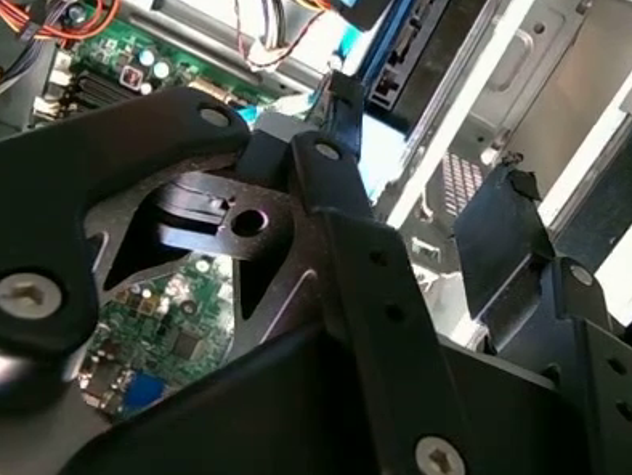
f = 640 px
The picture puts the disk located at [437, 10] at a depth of 192 mm.
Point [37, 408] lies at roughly 68 mm from the camera.
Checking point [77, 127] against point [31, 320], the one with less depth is point [31, 320].
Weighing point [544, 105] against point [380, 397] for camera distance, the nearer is point [380, 397].
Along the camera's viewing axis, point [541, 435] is 81 mm out.
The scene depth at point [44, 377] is 67 mm.
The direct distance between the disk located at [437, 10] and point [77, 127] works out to 135 mm.
